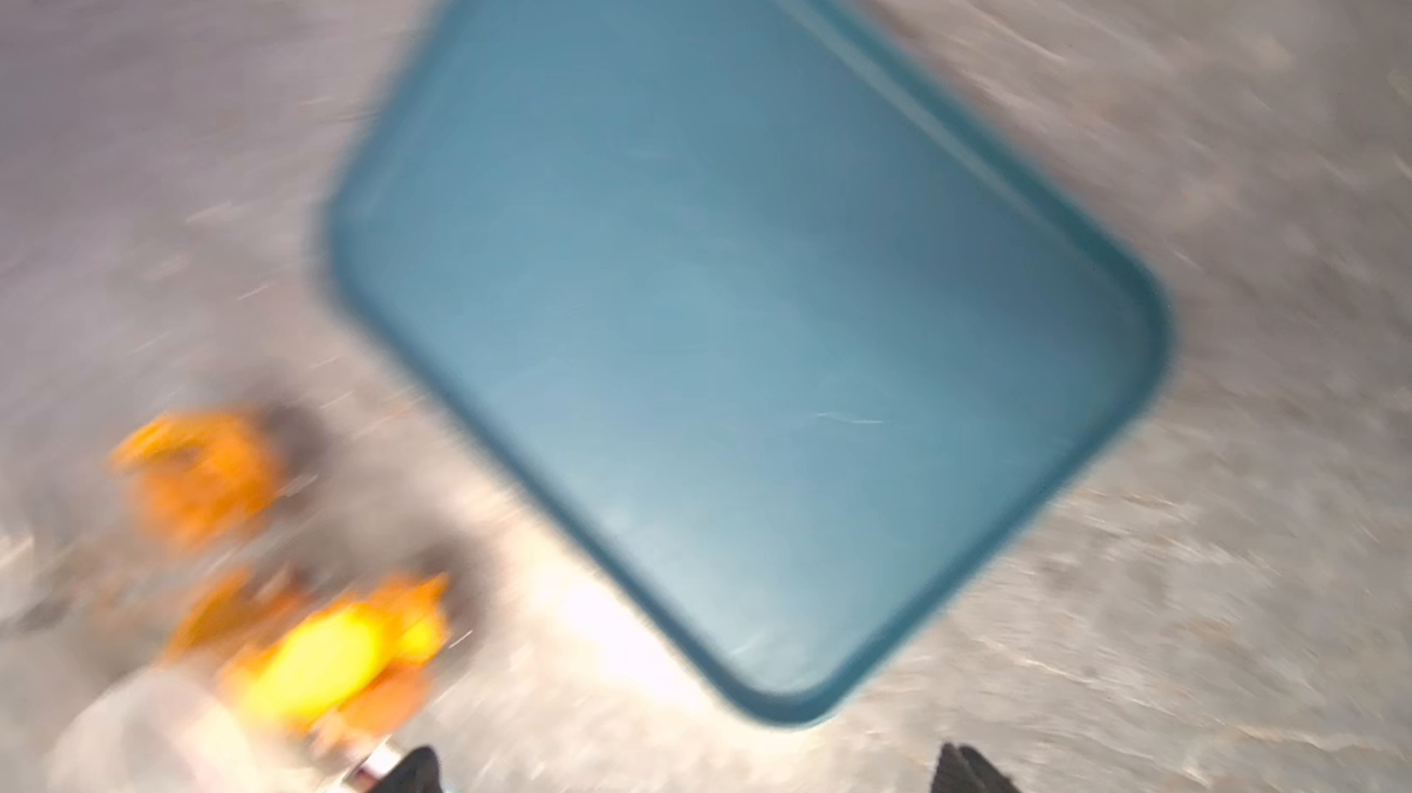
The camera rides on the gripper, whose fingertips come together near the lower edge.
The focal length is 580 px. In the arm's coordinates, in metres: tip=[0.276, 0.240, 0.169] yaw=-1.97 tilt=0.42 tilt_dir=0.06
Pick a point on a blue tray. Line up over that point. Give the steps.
Blue tray: at (770, 317)
Spot straight below the gripper: (760, 551)
Offset right in the image: about 0.002 m
Offset up in the image: about 0.092 m
Image right, in the arm's axes = (cos(yaw), sin(yaw)) = (cos(-1.97), sin(-1.97)) = (-0.389, -0.921)
Image up, in the arm's axes = (-sin(yaw), cos(yaw)) = (0.921, -0.389)
Move = offset right * image right + offset up * image up = 0.002 * (-0.389, -0.921) + 0.092 * (0.921, -0.389) = (0.084, -0.038) m
Goal = tip + move = (0.276, 0.240) + (0.084, -0.038) = (0.360, 0.202) m
Distance to move = sqrt(0.084^2 + (-0.038)^2) = 0.092 m
Lined up before the move (within 0.02 m)? 0.092 >= 0.02, so no
